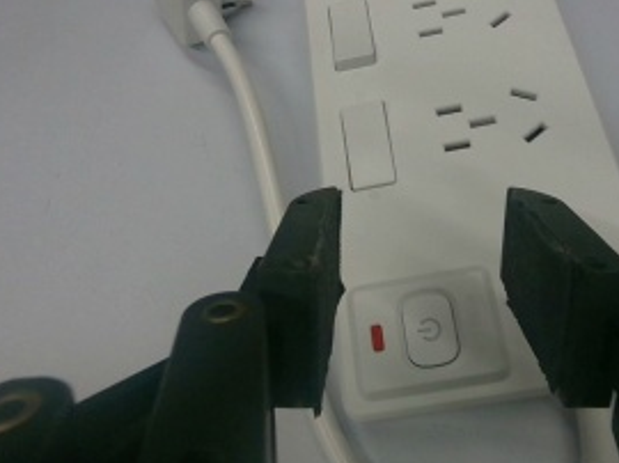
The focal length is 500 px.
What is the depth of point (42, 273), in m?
0.180
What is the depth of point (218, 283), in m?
0.168
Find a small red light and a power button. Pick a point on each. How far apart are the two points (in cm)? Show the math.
Small red light: at (377, 335), depth: about 12.8 cm
Power button: at (434, 331), depth: about 12.6 cm
Offset in the image plane: about 1.5 cm
Depth offset = 12.8 - 12.6 = 0.2 cm
Straight-line distance = sqrt(offset in the image plane^2 + depth offset^2) = sqrt(1.5^2 + 0.2^2) = 1.5 cm
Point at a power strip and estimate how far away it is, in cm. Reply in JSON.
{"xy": [468, 143], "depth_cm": 14.7}
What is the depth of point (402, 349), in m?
0.126
